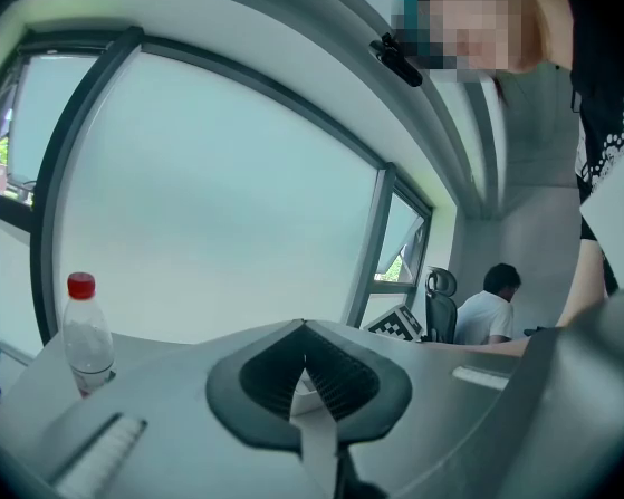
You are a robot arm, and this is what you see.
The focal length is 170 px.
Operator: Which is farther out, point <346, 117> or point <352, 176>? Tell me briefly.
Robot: The more distant is point <352, 176>.
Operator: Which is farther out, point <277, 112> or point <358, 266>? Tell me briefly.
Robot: The more distant is point <358, 266>.
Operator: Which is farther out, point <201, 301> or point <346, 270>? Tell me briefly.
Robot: The more distant is point <346, 270>.
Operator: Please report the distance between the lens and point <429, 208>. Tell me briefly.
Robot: About 1555 mm from the camera.
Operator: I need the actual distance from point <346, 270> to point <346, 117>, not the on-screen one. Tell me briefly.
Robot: It comes to 926 mm.
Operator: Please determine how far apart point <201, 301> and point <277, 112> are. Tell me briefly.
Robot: I'd say 979 mm.
